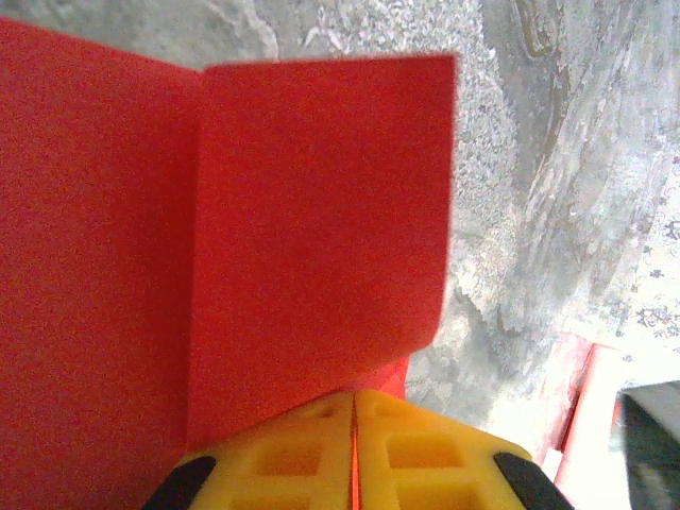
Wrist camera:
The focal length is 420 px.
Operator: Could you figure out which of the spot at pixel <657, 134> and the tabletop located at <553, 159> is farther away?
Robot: The spot at pixel <657, 134>
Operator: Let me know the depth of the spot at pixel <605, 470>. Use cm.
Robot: 32.8 cm
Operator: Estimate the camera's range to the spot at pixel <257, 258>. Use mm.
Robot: 65 mm
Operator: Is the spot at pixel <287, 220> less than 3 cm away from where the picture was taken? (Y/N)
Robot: N
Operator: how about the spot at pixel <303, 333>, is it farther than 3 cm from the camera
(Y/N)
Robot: Y
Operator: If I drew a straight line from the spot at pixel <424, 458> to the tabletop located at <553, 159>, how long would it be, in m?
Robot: 0.130 m
